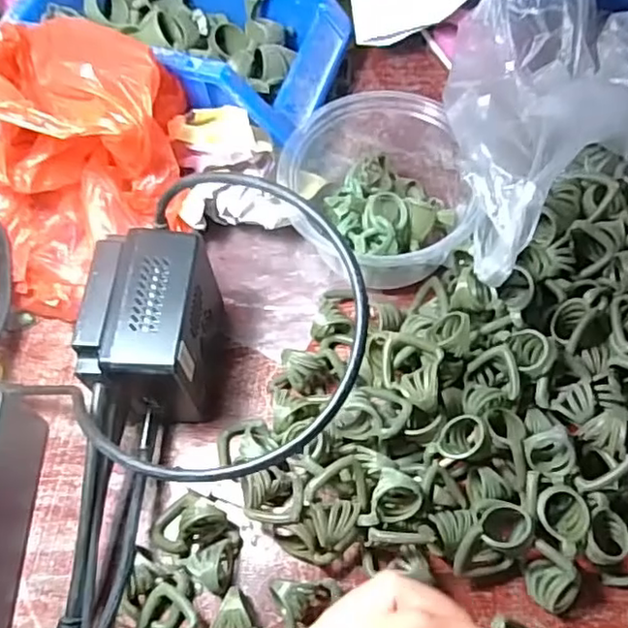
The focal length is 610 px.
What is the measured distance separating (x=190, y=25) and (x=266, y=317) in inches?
8.16

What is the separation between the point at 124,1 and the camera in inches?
17.44

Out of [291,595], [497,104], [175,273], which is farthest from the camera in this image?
[497,104]

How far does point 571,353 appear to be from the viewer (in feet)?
1.020

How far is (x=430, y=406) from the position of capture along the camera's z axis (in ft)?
0.958

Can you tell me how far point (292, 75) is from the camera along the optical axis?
16.07 inches

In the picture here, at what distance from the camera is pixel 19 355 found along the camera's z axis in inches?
14.83

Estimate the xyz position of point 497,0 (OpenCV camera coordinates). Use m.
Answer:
(0.108, -0.177, 0.367)

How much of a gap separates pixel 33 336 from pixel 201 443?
0.407ft

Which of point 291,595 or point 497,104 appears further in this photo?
point 497,104

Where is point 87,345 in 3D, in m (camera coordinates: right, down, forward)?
(-0.101, 0.016, 0.287)

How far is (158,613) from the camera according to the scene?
0.963 ft

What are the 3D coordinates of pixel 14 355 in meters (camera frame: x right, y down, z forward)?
(-0.176, 0.027, 0.379)

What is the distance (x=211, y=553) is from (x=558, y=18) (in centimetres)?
35.0

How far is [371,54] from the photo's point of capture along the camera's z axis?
47.5cm

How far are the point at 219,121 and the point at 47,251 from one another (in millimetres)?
124

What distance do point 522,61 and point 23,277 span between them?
318 mm

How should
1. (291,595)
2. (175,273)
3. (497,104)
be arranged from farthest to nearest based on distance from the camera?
1. (497,104)
2. (175,273)
3. (291,595)

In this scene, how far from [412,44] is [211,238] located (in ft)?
0.712

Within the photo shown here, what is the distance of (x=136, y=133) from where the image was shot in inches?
12.38

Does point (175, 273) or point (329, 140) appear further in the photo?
point (329, 140)

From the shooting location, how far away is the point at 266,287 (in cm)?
38.3
